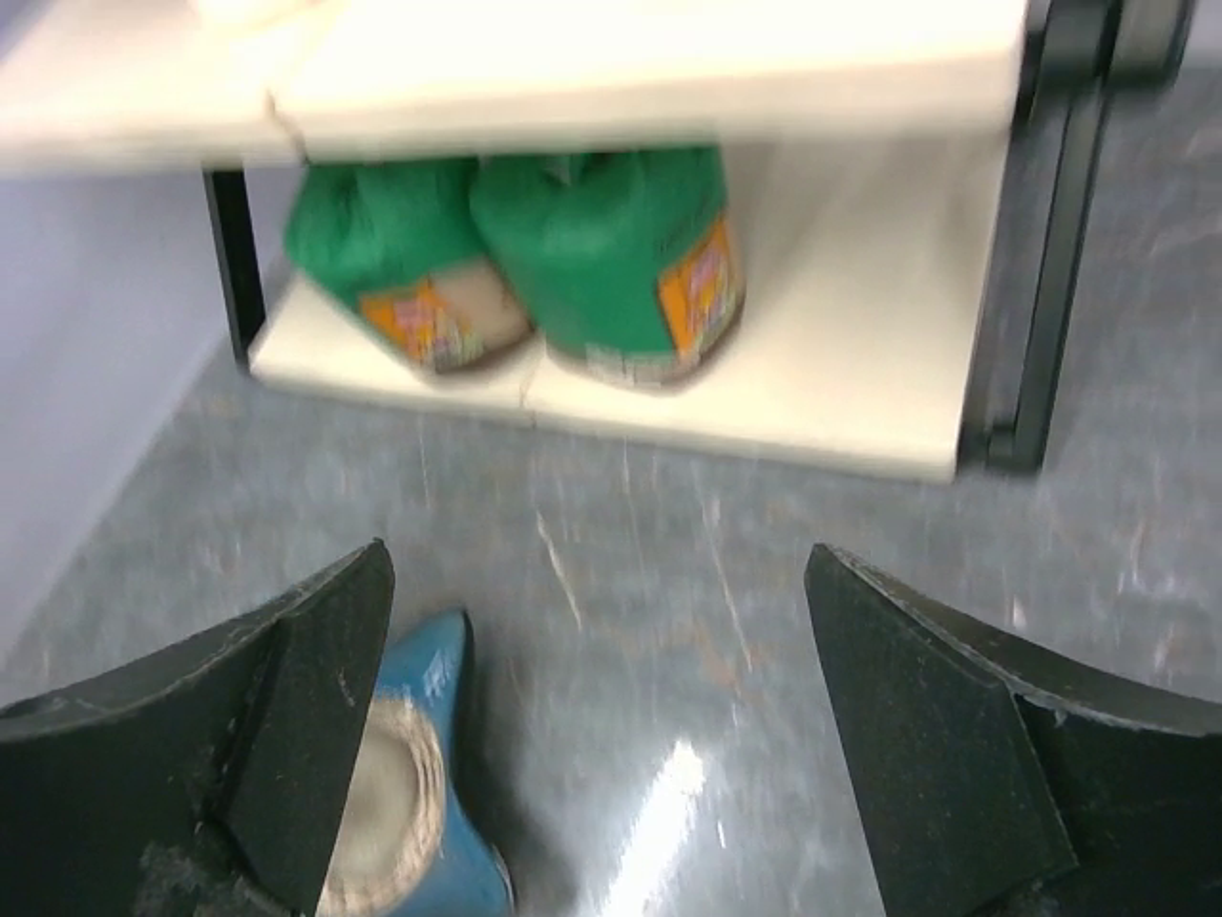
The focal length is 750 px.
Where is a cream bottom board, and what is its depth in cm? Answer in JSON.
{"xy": [867, 237], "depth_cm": 39.4}
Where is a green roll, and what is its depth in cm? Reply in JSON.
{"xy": [613, 247], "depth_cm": 30.5}
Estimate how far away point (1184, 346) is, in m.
0.340
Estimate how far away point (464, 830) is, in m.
0.324
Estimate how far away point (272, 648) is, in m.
0.096
